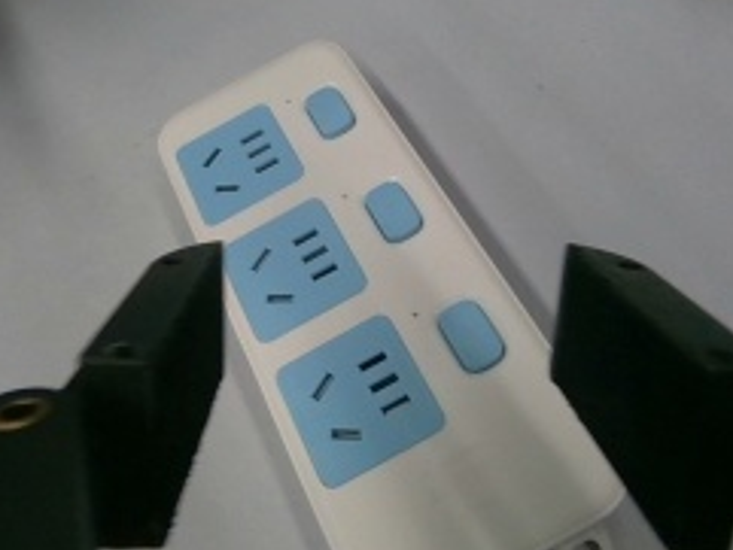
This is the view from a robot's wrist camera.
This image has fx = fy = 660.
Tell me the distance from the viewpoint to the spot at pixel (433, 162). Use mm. Depth: 227 mm.
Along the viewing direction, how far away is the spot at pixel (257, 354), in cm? Roughly 18.0 cm.
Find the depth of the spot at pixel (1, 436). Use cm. Approximately 6.2 cm.
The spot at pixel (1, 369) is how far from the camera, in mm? Roughly 227 mm from the viewpoint.
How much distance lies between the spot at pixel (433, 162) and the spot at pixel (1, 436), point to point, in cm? Just about 18.3 cm.
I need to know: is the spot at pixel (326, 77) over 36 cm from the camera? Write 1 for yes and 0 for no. 0
